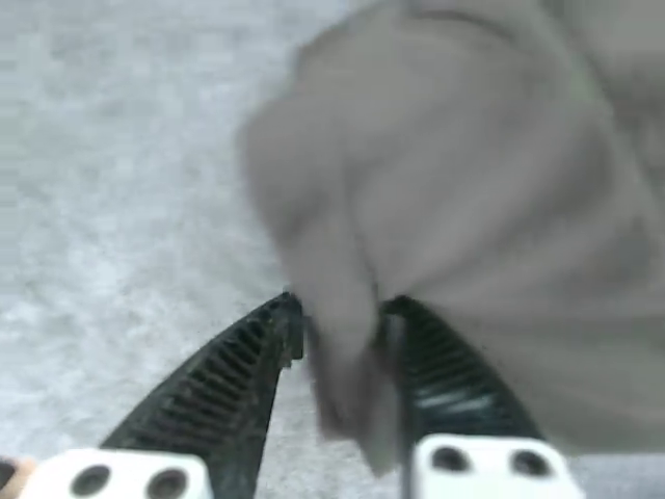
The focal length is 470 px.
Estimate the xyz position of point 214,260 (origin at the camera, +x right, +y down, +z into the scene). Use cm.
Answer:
(-2.7, 0.4, 11.2)

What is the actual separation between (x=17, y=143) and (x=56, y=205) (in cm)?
1.5

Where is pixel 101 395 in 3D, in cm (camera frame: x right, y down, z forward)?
(-6.8, 4.6, 14.3)

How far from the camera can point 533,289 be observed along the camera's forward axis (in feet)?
0.36

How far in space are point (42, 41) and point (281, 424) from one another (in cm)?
11.4

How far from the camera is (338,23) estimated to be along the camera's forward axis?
0.08 meters

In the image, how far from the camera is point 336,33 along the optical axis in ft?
0.28

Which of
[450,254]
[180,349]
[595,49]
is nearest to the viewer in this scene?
[595,49]

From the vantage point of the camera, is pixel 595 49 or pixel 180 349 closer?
pixel 595 49

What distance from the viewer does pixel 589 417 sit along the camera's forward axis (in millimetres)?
126

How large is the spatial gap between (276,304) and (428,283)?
0.121 ft

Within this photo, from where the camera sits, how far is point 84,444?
0.16 m

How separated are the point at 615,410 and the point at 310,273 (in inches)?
3.46

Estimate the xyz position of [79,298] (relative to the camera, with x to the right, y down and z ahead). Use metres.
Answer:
(-0.064, 0.014, 0.124)

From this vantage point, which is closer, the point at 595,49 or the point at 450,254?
the point at 595,49

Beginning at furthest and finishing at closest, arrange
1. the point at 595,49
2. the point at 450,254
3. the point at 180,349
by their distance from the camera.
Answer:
the point at 180,349, the point at 450,254, the point at 595,49

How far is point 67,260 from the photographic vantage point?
117 mm

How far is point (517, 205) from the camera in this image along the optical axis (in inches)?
3.93

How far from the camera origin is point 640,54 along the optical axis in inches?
3.21

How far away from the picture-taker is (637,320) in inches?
4.34

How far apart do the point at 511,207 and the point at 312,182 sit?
43 millimetres

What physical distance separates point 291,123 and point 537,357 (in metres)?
0.08

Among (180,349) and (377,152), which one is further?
(180,349)
